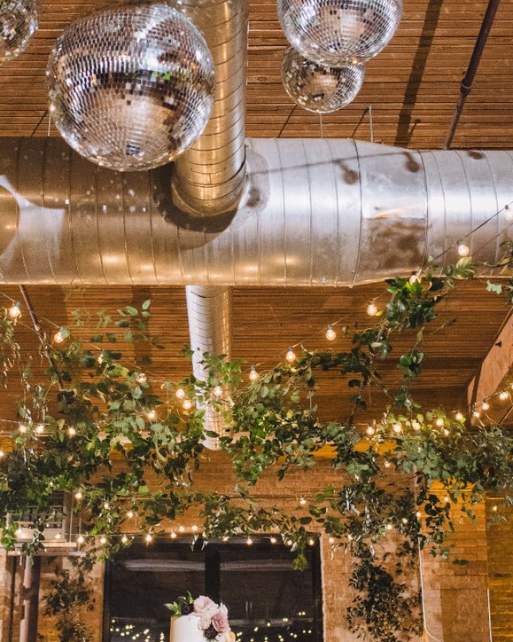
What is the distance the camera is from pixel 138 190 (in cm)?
392

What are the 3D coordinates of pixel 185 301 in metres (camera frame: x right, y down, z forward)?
(-0.49, -0.13, 6.57)

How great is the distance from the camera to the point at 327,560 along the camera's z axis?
8749 mm

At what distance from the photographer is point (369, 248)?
401cm

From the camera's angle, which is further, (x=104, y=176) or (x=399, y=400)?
(x=399, y=400)

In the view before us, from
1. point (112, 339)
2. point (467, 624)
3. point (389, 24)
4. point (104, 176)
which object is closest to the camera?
point (389, 24)

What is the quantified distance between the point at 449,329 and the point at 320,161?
3.34 metres

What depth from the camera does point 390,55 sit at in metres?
4.55

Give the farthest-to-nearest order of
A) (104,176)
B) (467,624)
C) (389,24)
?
(467,624) > (104,176) > (389,24)

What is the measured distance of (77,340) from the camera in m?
7.07

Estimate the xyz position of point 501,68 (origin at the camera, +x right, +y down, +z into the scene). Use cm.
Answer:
(115, -119, 463)

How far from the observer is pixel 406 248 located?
159 inches

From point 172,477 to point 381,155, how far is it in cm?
239

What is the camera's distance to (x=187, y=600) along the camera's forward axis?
3958mm

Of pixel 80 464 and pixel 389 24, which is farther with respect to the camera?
pixel 80 464

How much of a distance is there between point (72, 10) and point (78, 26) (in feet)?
7.61

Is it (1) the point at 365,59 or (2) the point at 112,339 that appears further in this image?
(2) the point at 112,339

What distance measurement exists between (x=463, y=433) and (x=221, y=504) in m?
1.62

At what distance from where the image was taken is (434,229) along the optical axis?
4.03m

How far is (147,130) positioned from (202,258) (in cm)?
195

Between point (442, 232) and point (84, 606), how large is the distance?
5.87m

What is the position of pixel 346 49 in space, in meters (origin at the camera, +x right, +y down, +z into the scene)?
(0.22, -0.67, 2.39)

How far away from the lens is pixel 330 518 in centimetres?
599
